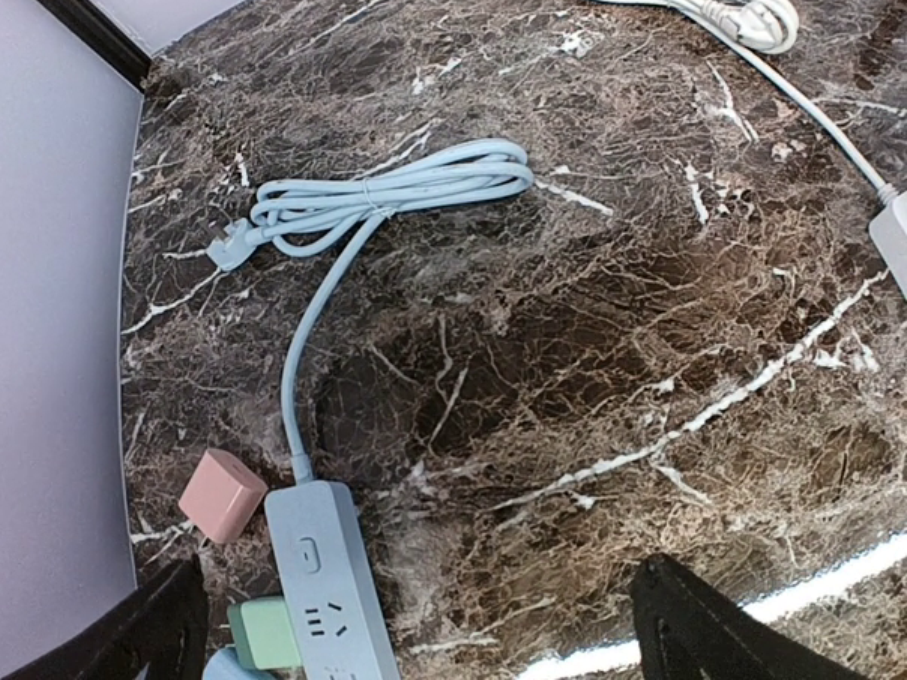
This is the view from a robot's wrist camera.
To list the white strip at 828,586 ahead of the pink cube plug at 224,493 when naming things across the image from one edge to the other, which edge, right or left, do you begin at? right
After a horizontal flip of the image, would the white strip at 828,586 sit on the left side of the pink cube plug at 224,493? yes
